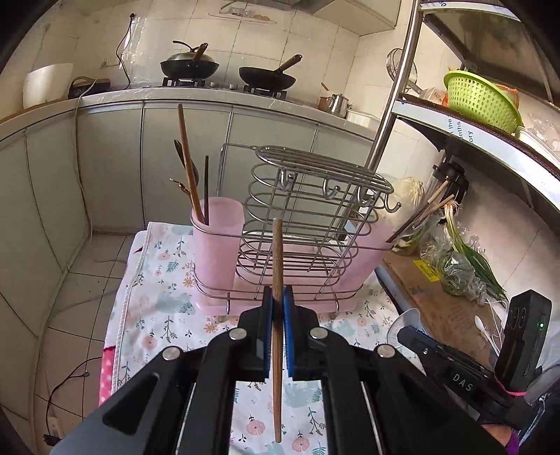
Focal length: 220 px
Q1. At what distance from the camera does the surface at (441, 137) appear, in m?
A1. 0.524

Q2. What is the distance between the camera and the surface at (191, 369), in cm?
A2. 6.6

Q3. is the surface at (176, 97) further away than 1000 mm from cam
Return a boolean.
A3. False

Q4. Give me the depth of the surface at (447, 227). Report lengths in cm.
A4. 48.0

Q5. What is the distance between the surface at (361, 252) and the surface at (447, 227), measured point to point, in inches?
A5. 16.6

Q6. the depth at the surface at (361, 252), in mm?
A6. 284

